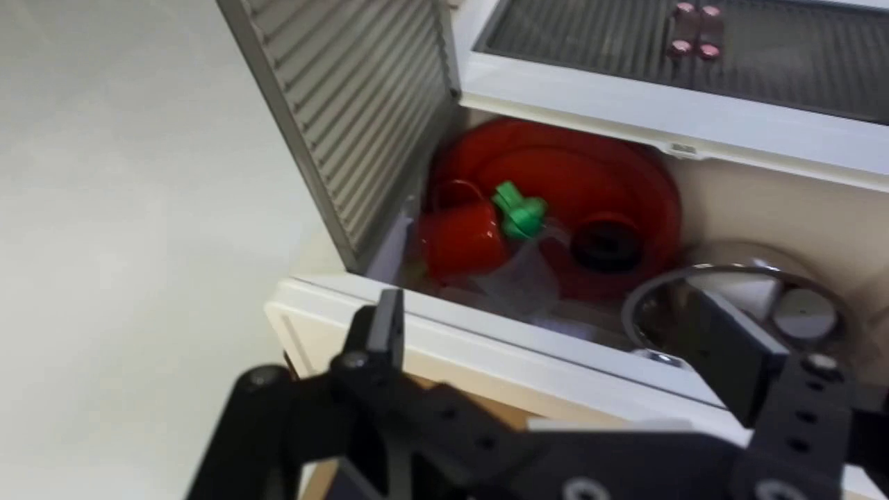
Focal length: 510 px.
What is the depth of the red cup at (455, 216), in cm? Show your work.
Actual span ≈ 10.3 cm
Opposite edges: (445, 182), (472, 274)
Span in pixels = √((472 - 445)² + (274 - 182)²) = 96 px
Distance from the camera = focal length × actual span / span in pixels = 510 × 10.3 / 96 = 54.7 cm
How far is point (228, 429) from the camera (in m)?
0.093
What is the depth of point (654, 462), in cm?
8.9
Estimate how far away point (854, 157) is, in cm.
38.8
